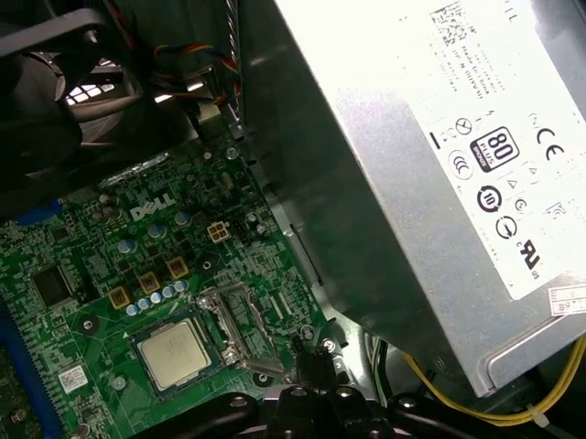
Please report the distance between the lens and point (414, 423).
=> Around 9 cm.
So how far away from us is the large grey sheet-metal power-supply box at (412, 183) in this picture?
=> Around 9 cm.
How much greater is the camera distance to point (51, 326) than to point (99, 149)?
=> Around 5 cm.
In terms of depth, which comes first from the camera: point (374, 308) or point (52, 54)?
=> Point (52, 54).
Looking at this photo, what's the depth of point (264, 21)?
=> Around 10 cm.
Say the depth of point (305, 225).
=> Around 19 cm.
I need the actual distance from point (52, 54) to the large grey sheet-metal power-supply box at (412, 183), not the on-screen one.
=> Around 10 cm.
